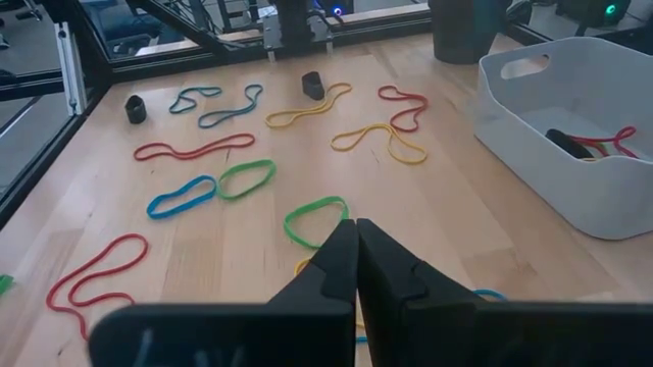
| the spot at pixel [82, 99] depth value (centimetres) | 53 |
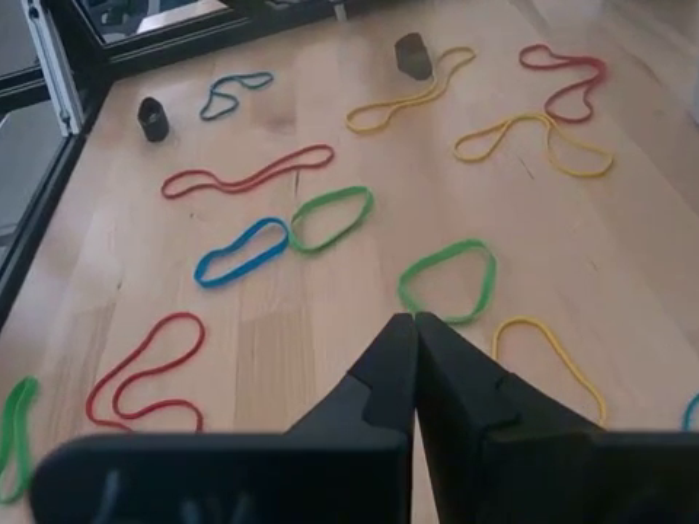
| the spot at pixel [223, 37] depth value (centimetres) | 58 |
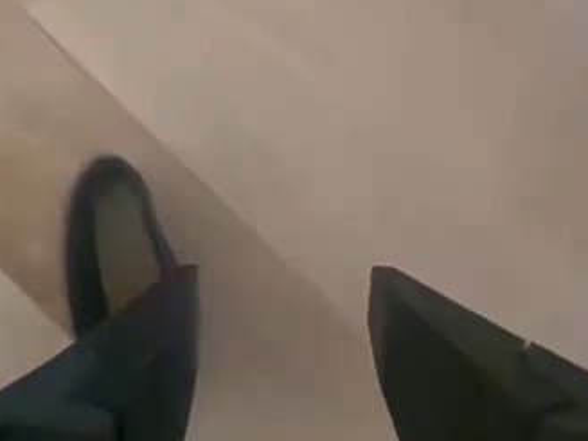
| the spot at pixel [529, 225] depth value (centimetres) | 15 |
